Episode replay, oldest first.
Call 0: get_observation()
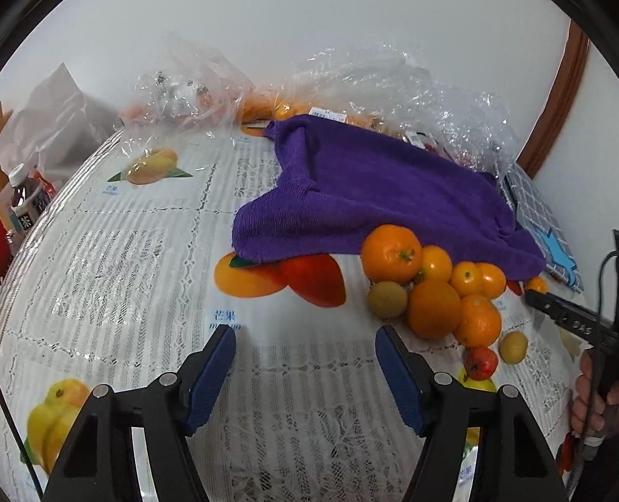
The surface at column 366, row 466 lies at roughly 83 millimeters from the camera.
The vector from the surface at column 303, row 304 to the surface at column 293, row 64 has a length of 408 millimeters.
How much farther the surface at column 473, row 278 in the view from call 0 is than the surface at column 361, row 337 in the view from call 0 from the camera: 23 millimeters.
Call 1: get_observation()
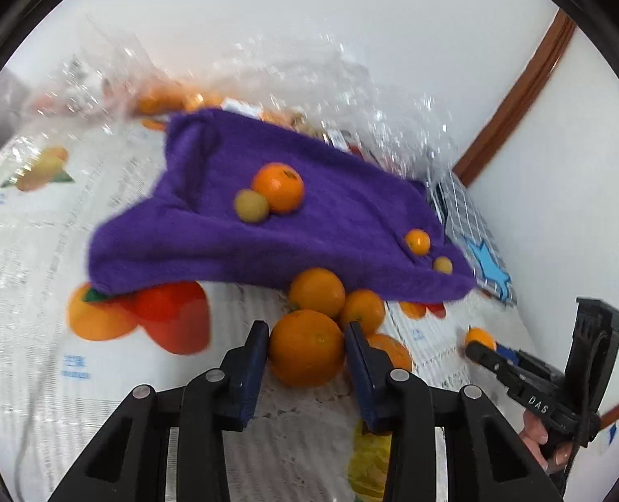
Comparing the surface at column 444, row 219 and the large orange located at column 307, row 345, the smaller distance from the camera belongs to the large orange located at column 307, row 345.
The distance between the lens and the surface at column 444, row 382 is 172 millimeters.
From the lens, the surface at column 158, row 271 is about 118 millimeters away.
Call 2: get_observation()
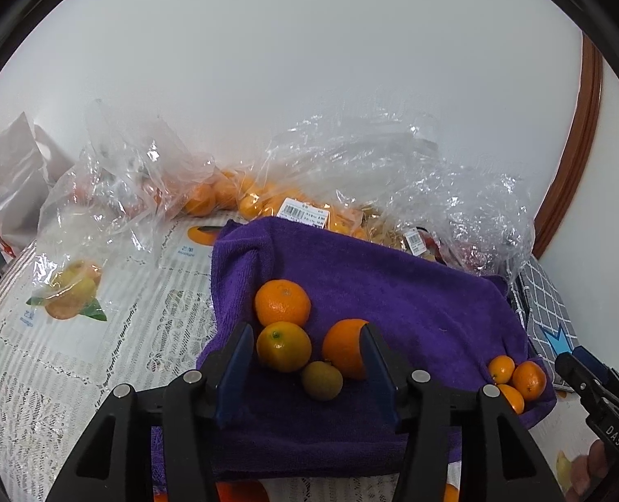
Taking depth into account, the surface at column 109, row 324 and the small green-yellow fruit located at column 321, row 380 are 150 millimeters apart.
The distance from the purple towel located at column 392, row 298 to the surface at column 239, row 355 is 195 millimeters.
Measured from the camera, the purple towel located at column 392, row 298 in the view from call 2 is 248 millimeters away.
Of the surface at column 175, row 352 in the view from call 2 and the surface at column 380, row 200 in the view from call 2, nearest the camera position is the surface at column 175, row 352 in the view from call 2.
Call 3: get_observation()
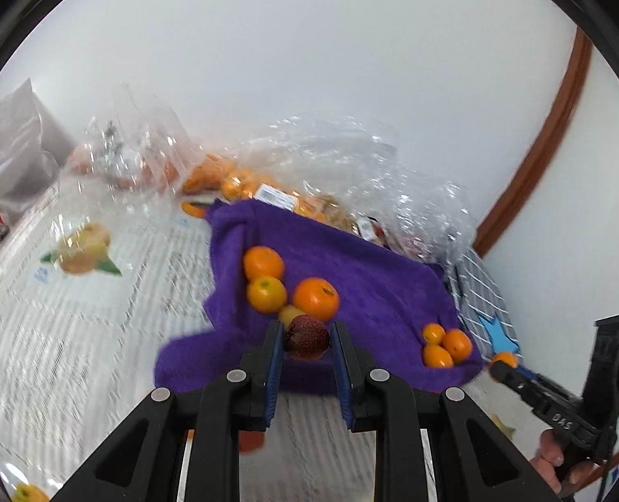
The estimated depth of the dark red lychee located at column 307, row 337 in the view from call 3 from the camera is 113 millimeters.
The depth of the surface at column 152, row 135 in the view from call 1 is 213 millimeters.
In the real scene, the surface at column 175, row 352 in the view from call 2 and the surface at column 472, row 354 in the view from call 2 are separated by 266 millimeters, point to point.
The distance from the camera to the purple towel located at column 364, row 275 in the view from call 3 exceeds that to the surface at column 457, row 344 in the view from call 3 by 99 millimeters.
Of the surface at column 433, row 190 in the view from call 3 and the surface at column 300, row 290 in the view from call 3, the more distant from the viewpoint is the surface at column 433, row 190 in the view from call 3.
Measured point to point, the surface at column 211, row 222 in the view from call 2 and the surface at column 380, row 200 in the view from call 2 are 229 millimeters apart.
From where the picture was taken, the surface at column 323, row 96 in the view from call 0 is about 356 millimeters away.
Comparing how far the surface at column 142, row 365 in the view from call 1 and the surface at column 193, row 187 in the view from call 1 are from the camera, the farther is the surface at column 193, row 187 in the view from call 1.
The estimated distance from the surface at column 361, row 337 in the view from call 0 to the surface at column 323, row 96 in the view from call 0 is 374 millimeters.
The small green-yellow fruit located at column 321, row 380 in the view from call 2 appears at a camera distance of 132 millimeters.
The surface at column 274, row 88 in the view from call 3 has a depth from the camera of 340 millimeters.
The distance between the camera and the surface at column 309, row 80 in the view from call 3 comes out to 343 millimeters.
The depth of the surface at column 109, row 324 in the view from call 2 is 130 millimeters.
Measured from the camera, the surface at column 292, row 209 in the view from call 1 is 206 millimeters away.
